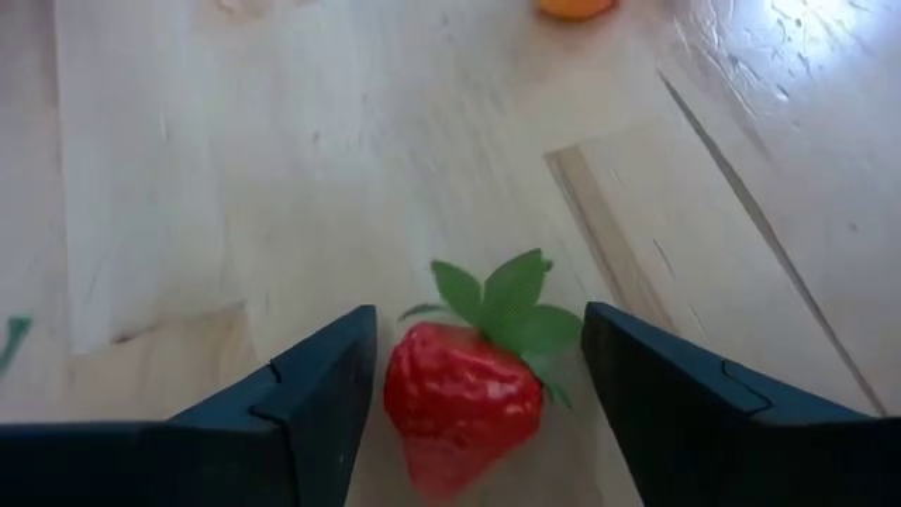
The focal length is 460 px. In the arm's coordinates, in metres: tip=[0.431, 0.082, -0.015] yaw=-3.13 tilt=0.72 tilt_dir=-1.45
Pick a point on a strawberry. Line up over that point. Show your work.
Strawberry: at (465, 395)
Spot straight below the gripper: (493, 328)
Offset right in the picture ~ -0.005 m
Offset up in the picture ~ -0.016 m
Picture right, in the arm's axes = (cos(yaw), sin(yaw)) = (cos(-3.13), sin(-3.13)) = (-1.000, -0.012)
Picture up, in the arm's axes = (-sin(yaw), cos(yaw)) = (0.012, -1.000)
Move = offset right * picture right + offset up * picture up = -0.005 * (-1.000, -0.012) + (-0.016) * (0.012, -1.000) = (0.005, 0.016) m
New position = tip + move = (0.431, 0.082) + (0.005, 0.016) = (0.436, 0.098) m
Length of the move = sqrt(0.005**2 + 0.016**2) = 0.017 m
Lined up to begin with (within 0.02 m)? 0.017 < 0.02, so yes
